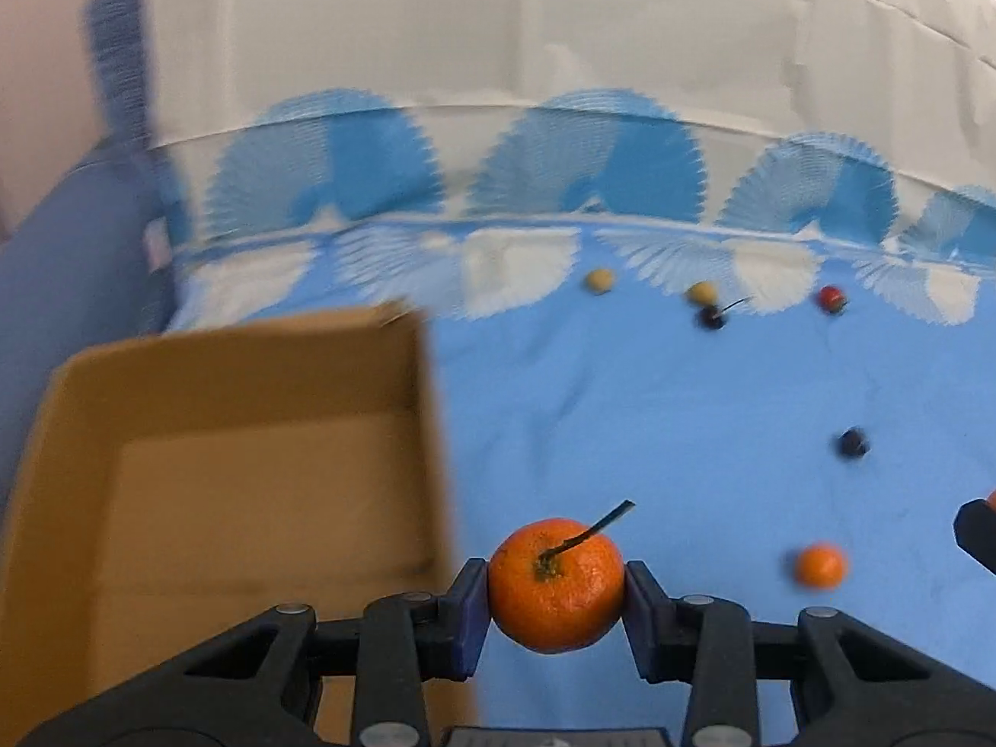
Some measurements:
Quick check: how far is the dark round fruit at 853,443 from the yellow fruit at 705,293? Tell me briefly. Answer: About 210 millimetres.
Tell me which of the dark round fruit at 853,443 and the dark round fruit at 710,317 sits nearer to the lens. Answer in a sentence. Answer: The dark round fruit at 853,443 is closer.
